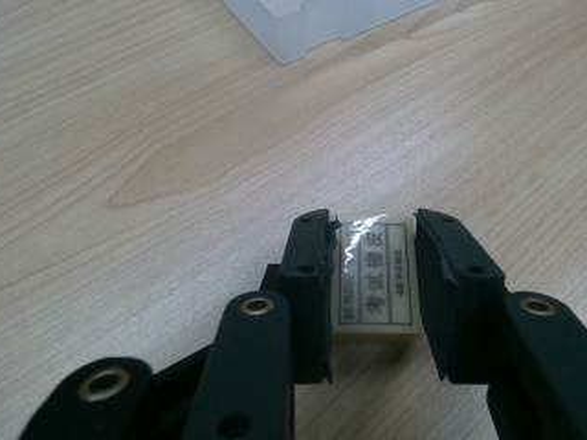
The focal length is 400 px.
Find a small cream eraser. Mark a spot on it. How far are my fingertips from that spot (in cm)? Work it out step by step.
Where the fingertips would meet: at (367, 246), depth ≈ 11.4 cm
Small cream eraser: at (375, 312), depth ≈ 8.8 cm
Ahead = object depth - fingertip depth = 8.8 - 11.4 = -2.6 cm
Right of the fingertips ≈ 0.0 cm
Down from the fingertips ≈ 1.3 cm
Total distance = √(ahead² + right² + down²) = √((-2.6)² + 0.0² + 1.3²) = 2.9 cm
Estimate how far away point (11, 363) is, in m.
0.100
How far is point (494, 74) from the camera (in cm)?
15.3
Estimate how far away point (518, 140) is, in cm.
13.7
